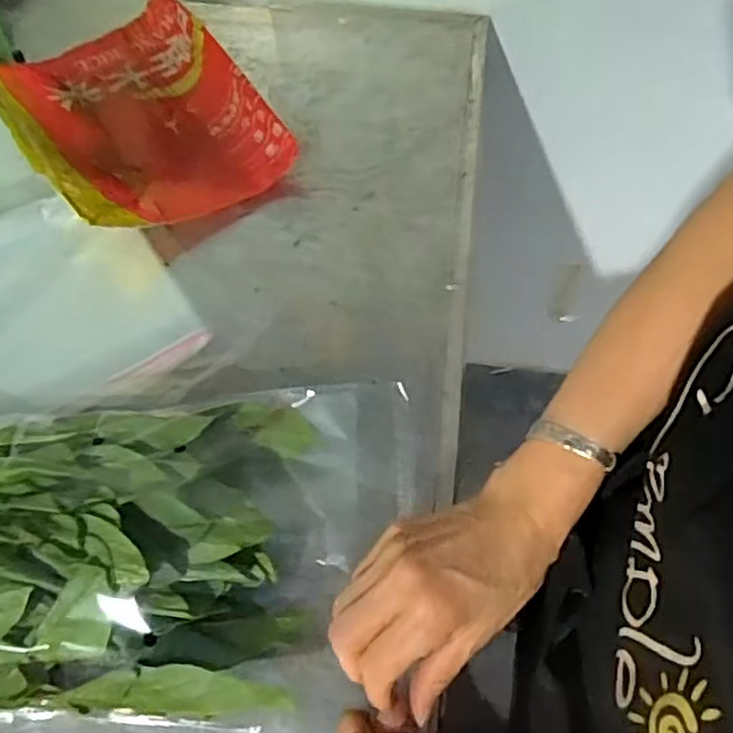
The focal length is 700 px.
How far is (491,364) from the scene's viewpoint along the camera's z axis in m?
1.469

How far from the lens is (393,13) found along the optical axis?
762mm

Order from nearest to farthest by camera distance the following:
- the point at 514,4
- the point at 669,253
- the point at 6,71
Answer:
the point at 669,253 < the point at 6,71 < the point at 514,4

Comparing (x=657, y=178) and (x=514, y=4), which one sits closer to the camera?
(x=514, y=4)

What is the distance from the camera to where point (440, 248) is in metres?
0.607

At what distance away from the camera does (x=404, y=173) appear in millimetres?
649

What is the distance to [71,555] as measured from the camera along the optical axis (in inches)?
15.40

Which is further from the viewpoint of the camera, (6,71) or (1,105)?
(6,71)

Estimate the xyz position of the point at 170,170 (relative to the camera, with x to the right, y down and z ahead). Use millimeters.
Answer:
(-179, -179, 628)

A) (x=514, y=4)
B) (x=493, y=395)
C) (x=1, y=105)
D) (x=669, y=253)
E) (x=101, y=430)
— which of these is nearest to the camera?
(x=669, y=253)

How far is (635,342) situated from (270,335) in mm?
289

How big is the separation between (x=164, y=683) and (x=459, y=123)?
54.7cm

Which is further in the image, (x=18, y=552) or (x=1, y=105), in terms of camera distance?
(x=1, y=105)

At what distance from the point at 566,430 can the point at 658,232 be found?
0.753 m

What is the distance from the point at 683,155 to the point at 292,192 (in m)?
0.556

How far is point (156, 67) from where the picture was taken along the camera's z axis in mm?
711

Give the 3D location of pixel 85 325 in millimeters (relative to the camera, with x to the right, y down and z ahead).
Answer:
(-230, -34, 565)

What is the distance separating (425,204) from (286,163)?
133 millimetres

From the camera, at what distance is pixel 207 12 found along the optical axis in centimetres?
75.8

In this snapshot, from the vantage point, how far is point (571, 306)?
4.113ft

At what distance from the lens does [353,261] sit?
23.55 inches

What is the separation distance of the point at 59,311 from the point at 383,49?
42.3 cm

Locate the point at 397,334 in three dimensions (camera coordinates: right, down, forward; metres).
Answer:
(0.025, -0.026, 0.560)
